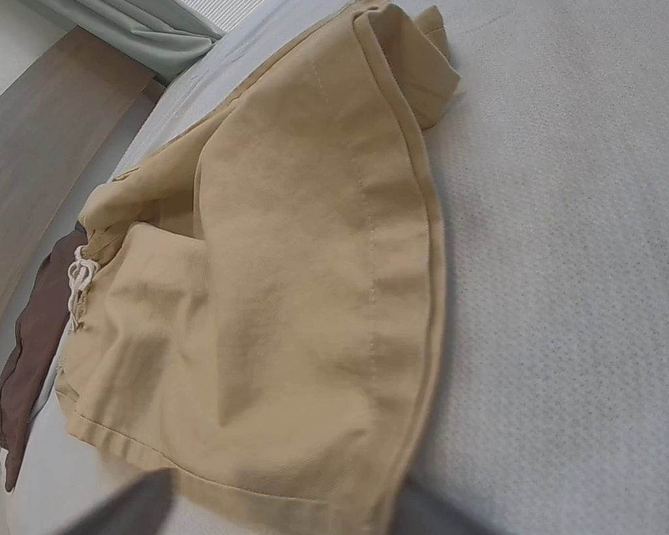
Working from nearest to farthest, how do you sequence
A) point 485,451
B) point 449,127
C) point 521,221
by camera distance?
1. point 485,451
2. point 521,221
3. point 449,127

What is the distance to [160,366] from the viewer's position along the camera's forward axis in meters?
0.16

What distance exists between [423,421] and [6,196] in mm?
1162

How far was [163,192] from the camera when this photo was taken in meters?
0.23

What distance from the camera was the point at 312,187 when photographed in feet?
0.40

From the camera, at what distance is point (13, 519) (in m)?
0.24

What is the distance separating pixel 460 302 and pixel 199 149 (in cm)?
17.0

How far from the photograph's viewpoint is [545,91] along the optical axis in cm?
11.3

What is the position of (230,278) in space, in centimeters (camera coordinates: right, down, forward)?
(-4.0, 0.4, 12.5)

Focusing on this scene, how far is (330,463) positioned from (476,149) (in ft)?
0.38

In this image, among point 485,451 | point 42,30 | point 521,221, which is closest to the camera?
point 485,451

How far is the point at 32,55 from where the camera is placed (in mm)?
803

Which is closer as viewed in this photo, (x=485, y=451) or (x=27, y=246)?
(x=485, y=451)

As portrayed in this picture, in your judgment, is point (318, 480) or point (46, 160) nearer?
point (318, 480)

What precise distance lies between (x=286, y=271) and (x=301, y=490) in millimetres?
72

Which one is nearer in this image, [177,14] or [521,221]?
[521,221]

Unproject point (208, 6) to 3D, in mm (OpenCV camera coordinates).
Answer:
(-410, -964, 1008)

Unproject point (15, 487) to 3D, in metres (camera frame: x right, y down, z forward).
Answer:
(-0.437, 0.309, 0.279)

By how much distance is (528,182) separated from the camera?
0.331 ft

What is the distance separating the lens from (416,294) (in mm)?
94

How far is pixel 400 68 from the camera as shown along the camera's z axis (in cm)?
12.3

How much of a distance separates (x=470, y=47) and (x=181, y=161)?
0.592ft

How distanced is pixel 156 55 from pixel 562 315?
1.41m
